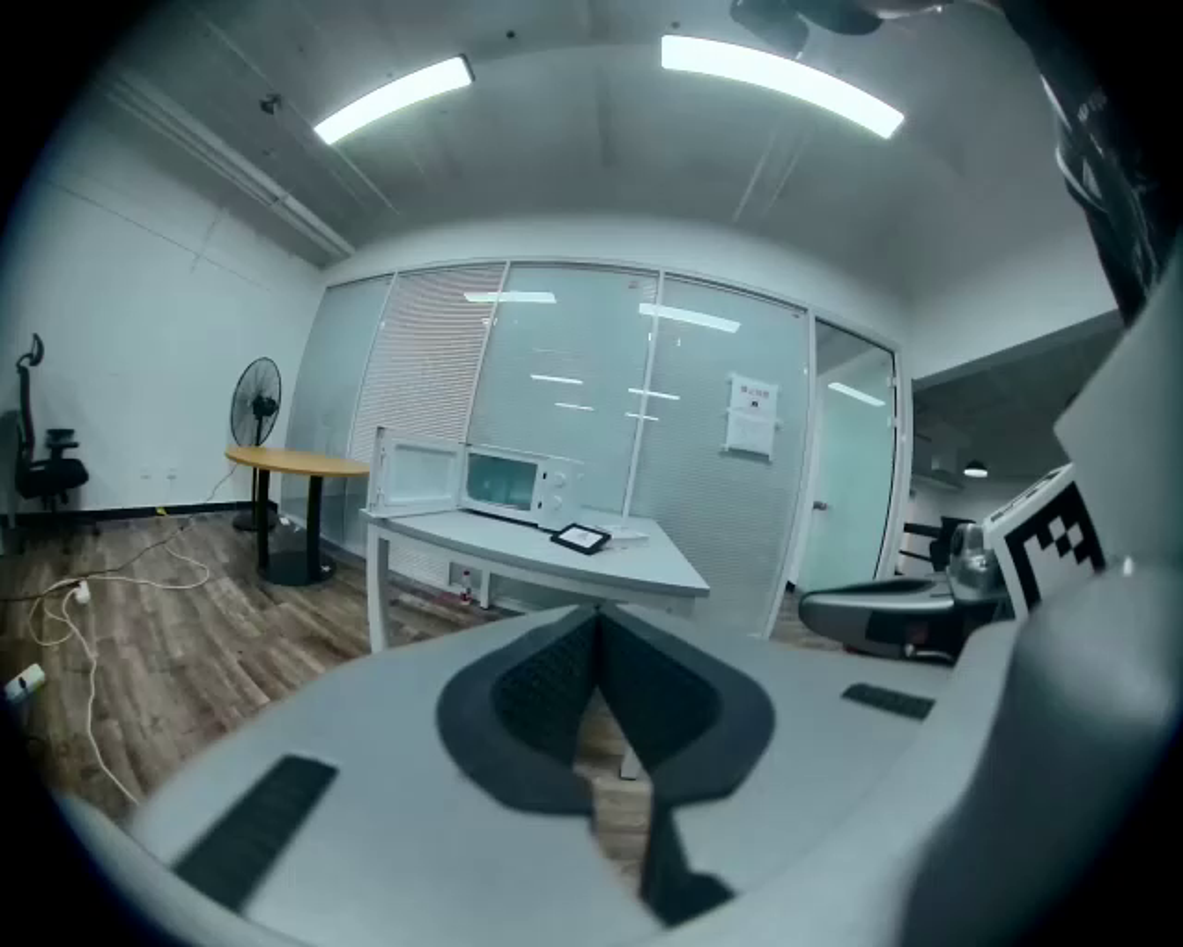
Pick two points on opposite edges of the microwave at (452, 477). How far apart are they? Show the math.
True size ≈ 60.9 cm
Edges: (372, 471), (579, 488)
Apparent size = √((579 − 372)² + (488 − 471)²) = 208 px
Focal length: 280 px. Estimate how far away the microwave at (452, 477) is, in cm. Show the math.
Distance from the camera = focal length × true size ÷ apparent size = 280 × 60.9 ÷ 208 = 82.0 cm
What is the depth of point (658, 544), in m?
0.993
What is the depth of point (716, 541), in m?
1.567
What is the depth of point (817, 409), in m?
1.565
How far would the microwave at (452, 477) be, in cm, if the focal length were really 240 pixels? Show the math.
Distance from the camera = focal length × true size ÷ apparent size = 240 × 60.9 ÷ 208 = 70.3 cm
